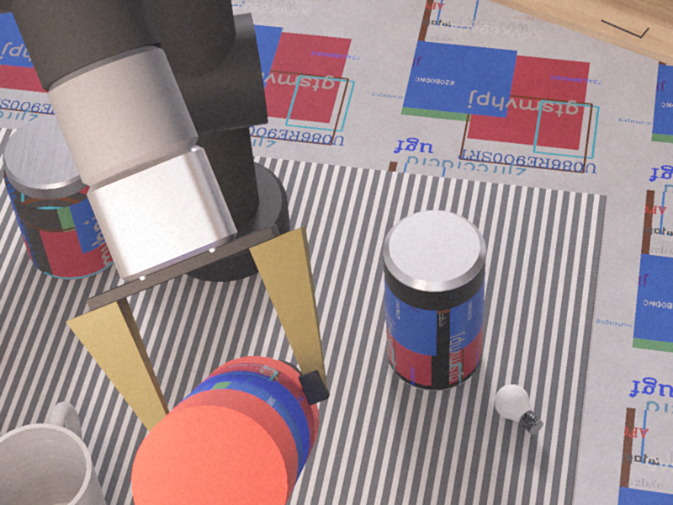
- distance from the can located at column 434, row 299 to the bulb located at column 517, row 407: 108 millimetres.
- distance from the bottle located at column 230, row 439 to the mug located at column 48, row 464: 426 millimetres.
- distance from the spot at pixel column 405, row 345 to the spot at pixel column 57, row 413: 232 millimetres.
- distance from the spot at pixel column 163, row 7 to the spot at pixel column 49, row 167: 170 millimetres.
